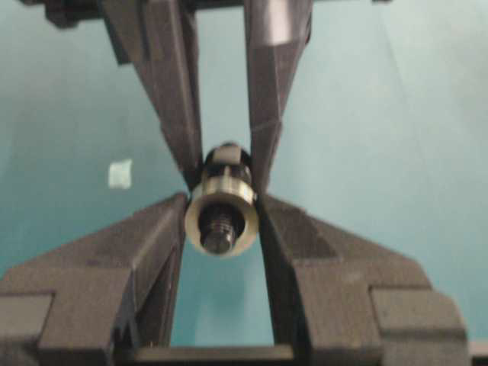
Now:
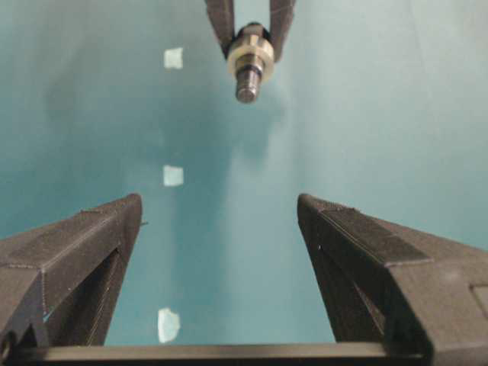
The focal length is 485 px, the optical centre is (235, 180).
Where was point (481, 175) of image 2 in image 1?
out of view
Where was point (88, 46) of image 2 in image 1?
[10, 161]
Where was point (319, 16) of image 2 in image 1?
[302, 115]
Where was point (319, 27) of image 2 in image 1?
[302, 129]
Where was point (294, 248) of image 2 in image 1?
out of view
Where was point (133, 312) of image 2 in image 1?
out of view
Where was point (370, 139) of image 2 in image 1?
hidden
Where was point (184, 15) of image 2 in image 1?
[136, 118]
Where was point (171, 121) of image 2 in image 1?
hidden
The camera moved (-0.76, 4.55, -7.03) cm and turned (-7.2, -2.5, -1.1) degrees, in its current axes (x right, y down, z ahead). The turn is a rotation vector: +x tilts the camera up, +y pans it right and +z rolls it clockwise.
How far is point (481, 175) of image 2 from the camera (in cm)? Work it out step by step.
Match in image 1: out of view, so can't triangulate
Depth by eye ≈ 31.0 cm
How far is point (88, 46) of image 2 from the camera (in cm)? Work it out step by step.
Match in image 1: (10, 161)
Lens distortion: small
Without the rotation = (10, 161) rotated by (7.2, 2.5, 1.1) degrees = (33, 96)
Shift in x = 33 - 88 = -55 px
Pixels from centre = 33 - 235 = -202 px
Depth = (focal length * move right - pixels from centre * move ahead) / shift = (485 * (-0.76) - (-202) * (-7.03)) / (-55) = (-368.6 - 1420.06) / (-55) = -1788.66 / (-55) = 32.5 cm
